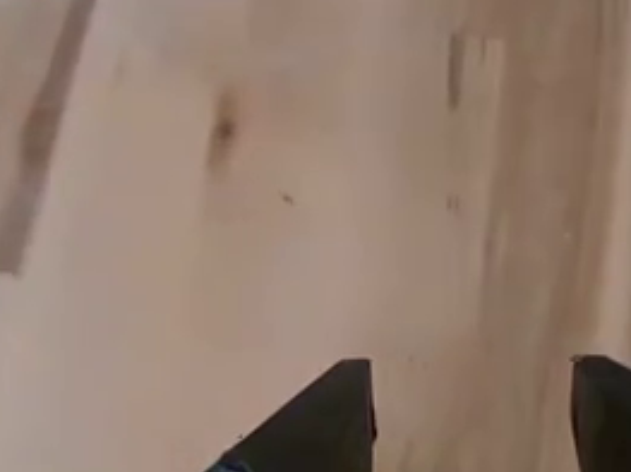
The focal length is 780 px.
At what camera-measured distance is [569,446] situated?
20.8 centimetres

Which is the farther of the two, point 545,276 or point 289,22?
point 289,22

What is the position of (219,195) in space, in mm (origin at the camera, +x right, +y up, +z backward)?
(-28, 12, -239)

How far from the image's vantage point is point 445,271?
0.744 feet

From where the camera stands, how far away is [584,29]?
0.814 feet

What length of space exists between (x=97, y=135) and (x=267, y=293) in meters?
0.07

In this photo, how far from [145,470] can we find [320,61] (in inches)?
5.26

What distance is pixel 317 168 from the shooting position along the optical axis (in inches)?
9.43

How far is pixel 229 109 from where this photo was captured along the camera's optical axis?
248 millimetres

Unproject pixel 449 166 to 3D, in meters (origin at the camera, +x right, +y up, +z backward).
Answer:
(0.042, 0.021, -0.237)

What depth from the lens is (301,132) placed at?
0.24m

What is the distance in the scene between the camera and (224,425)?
21.8 cm

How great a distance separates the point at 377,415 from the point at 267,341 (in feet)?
0.12

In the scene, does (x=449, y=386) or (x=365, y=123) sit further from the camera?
(x=365, y=123)

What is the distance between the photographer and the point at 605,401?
0.286ft

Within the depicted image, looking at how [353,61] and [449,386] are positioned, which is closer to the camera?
[449,386]

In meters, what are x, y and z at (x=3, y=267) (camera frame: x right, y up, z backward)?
(-0.090, -0.009, -0.236)

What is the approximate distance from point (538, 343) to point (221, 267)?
0.311 feet

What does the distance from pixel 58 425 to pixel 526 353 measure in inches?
5.21

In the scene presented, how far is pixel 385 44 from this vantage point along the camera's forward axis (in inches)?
9.88

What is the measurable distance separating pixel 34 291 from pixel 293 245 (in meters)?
0.08
